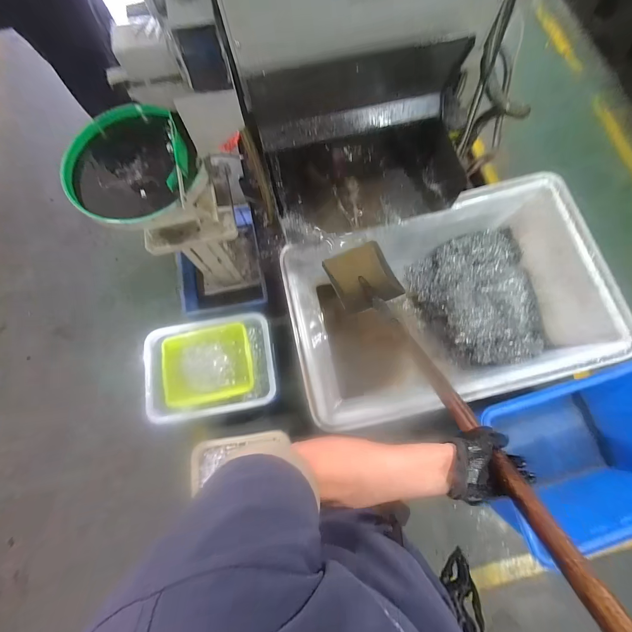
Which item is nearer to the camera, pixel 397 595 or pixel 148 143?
pixel 397 595

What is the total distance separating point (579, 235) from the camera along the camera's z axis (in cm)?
102.2

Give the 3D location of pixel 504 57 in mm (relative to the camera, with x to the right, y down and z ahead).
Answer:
(803, -1096, 1259)

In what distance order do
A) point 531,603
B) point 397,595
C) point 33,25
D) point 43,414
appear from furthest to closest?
point 43,414 → point 531,603 → point 33,25 → point 397,595

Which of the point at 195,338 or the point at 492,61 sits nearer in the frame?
the point at 492,61

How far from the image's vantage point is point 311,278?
4.301 feet

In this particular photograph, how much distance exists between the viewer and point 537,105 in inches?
76.97

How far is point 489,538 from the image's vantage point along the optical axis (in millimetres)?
1201

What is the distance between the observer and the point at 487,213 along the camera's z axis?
1202 mm

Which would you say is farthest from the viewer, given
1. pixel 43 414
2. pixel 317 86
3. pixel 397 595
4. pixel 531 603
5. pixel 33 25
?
pixel 43 414

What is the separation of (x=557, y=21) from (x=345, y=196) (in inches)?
78.37

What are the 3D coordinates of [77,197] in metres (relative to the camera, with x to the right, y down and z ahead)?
(-0.630, -0.315, 0.847)

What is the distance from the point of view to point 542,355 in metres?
1.096

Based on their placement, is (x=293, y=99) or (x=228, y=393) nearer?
(x=293, y=99)

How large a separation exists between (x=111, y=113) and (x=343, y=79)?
634 mm

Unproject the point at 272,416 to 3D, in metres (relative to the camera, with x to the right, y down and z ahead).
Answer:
(-0.161, 0.384, 1.199)

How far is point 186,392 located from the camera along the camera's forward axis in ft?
4.050

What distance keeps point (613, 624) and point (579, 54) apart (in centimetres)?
262.4

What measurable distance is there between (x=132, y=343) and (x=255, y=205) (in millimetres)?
918

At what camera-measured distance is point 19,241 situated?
140.6 cm

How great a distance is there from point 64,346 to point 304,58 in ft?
4.976

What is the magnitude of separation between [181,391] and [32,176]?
125.9 cm

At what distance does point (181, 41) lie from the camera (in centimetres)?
70.9
